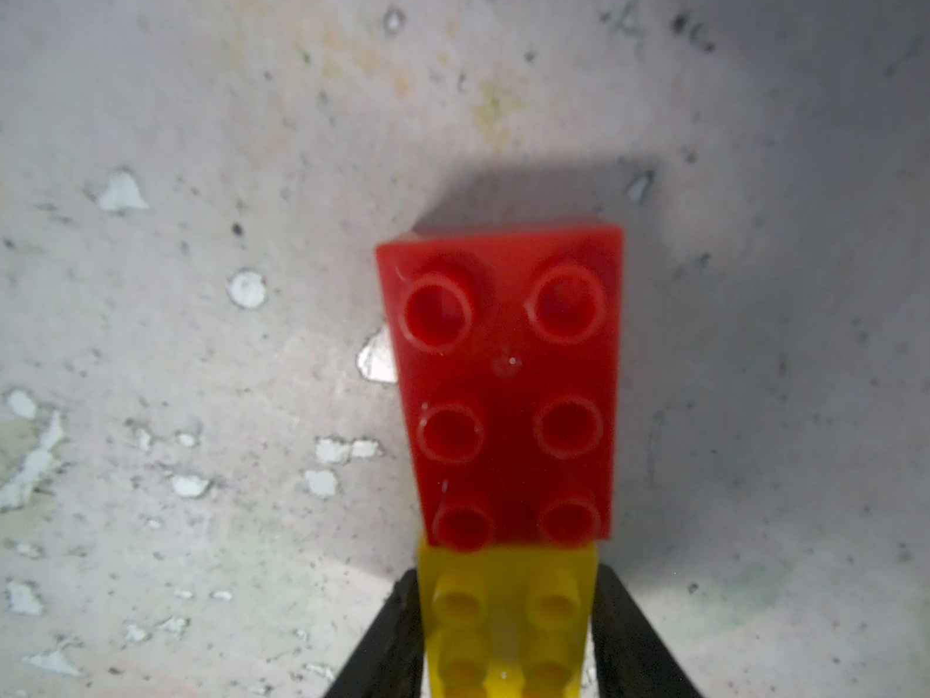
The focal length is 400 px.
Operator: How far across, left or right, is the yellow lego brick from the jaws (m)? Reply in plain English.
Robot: The side offset from the fingertips to the yellow lego brick works out to 0.001 m right.
